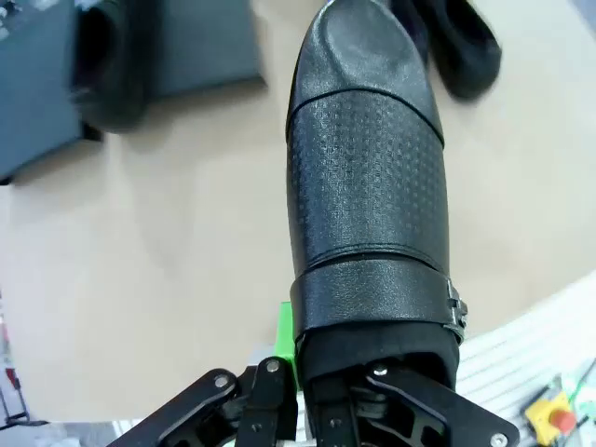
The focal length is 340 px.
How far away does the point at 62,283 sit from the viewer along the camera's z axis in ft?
1.265

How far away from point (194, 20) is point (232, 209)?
0.239 metres

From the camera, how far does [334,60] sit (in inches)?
5.60

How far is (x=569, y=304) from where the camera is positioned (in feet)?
1.573

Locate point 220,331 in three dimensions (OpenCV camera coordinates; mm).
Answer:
(-91, 117, 370)

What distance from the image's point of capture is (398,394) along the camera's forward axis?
0.086 meters

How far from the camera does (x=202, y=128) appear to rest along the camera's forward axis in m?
0.409

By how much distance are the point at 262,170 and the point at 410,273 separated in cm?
30.8

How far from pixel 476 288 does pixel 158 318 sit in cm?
38.5

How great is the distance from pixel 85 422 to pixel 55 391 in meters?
0.065

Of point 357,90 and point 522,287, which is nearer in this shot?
point 357,90

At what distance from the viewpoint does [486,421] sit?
7.1cm

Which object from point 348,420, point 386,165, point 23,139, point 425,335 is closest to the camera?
point 348,420

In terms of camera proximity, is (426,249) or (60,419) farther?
(60,419)

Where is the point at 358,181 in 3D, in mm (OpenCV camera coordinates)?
(22, -18, 124)

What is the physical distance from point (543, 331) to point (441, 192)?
0.545 m

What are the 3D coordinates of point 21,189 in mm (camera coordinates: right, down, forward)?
(-448, -64, 411)

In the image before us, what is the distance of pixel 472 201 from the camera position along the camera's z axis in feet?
1.252

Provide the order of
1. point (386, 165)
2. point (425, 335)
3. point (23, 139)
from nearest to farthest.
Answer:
point (425, 335)
point (386, 165)
point (23, 139)

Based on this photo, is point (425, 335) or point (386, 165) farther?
point (386, 165)

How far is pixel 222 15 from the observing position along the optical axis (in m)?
0.340

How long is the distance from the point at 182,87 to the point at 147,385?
0.360 m

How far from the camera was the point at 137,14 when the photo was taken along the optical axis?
0.966 ft
